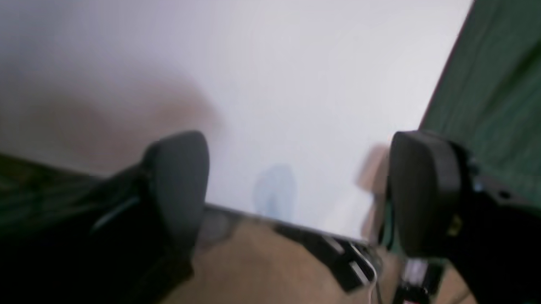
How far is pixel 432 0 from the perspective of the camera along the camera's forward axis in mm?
198

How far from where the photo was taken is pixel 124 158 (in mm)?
247

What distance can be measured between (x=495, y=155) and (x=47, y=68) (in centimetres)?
34.5

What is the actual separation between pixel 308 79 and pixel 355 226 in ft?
0.379

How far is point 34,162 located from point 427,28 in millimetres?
318

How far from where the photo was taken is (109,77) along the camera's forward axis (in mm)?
246

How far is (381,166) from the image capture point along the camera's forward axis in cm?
21.4

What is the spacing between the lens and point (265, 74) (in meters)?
0.223

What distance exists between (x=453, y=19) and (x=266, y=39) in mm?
131

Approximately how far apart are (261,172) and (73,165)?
15.2cm

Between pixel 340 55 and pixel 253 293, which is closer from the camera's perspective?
pixel 340 55

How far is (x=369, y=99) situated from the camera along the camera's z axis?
21.1 centimetres

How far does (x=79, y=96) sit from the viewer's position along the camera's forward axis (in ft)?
0.828

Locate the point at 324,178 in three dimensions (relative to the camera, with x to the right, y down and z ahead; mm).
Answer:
(41, 20, 222)

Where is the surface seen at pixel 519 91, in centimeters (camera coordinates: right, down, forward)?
(17.7, -4.3, 19.3)

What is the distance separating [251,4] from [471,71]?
0.163 metres

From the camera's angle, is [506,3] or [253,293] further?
[253,293]

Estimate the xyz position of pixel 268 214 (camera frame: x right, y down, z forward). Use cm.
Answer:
(-0.1, 4.9, 23.1)

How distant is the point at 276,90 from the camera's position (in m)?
0.222

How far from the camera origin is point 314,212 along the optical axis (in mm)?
225
